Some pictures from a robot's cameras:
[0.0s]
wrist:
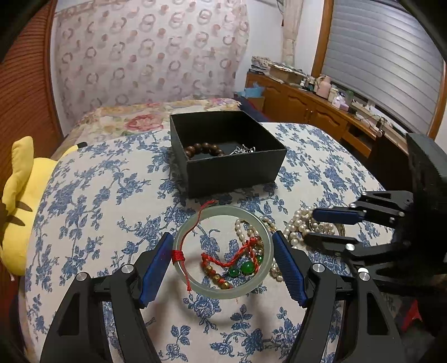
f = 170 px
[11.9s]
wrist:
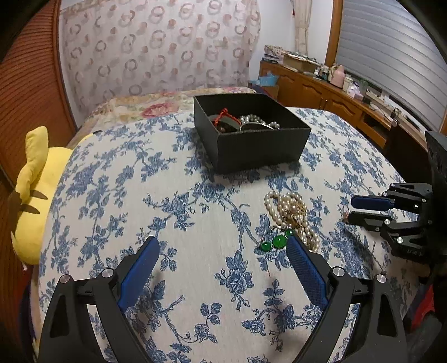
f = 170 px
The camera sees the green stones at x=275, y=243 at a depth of 15.0 cm.
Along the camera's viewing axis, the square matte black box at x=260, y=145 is 18.7 cm out.
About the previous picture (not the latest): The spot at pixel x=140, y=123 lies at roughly 94.6 cm from the camera.
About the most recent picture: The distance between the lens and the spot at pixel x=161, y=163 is 21.5 cm.
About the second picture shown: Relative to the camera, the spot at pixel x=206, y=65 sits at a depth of 165.2 cm.
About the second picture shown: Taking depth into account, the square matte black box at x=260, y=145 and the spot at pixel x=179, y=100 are 113.4 cm apart.
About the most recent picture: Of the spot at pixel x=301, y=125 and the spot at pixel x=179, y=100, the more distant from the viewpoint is the spot at pixel x=179, y=100.
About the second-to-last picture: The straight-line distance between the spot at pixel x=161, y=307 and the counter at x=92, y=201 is 15.9 cm.
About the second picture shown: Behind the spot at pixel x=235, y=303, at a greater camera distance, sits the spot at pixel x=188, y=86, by 166.9 cm.
